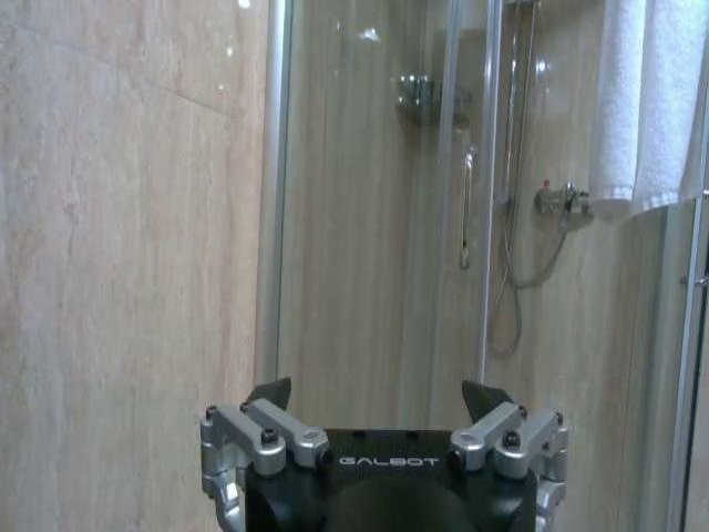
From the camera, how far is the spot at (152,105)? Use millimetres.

Approximately 567 mm.

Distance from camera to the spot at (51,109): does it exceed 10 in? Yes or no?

Yes.

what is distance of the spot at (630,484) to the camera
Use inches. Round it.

Approximately 44 in.

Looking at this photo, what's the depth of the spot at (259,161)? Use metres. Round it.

Approximately 0.77 m.

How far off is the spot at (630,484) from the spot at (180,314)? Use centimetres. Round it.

Approximately 136 cm.

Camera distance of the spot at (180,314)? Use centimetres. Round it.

Approximately 63 cm.

